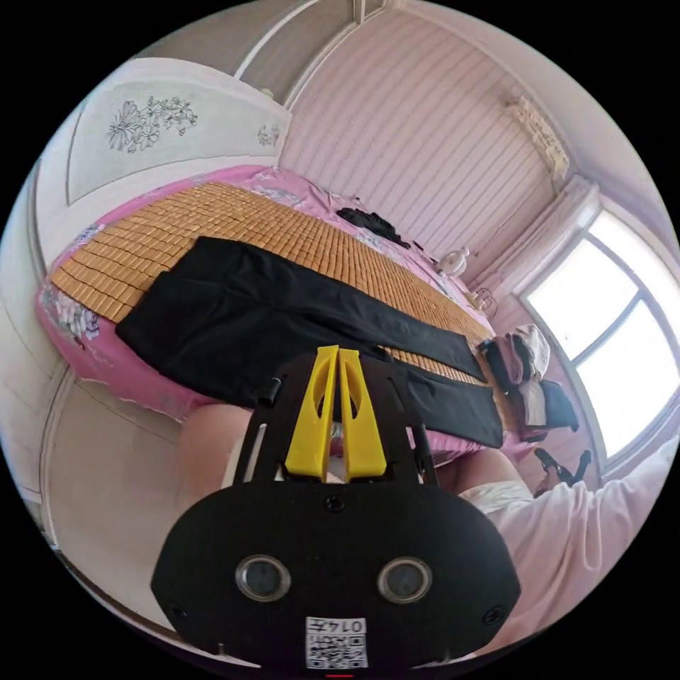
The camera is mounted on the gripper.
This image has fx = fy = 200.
### How far into the scene is the surface at [275, 231], counting from the camera in centimetres?
69.7

### How far into the scene is the surface at [272, 258], counting from the camera in centimetres?
54.9

### How far into the scene is the surface at [282, 186], counting from the camera in centimetres?
119.7

### How far into the scene is the surface at [353, 224], counting from the camera in centimetres?
129.1

### How far into the scene is the surface at [265, 197], counting from the camera in centimetres?
89.2

### How far into the scene is the surface at [224, 331], counting from the camera in centimetres?
35.4

### Give me the depth of the surface at [268, 191]. I need it in centimetres.
100.4

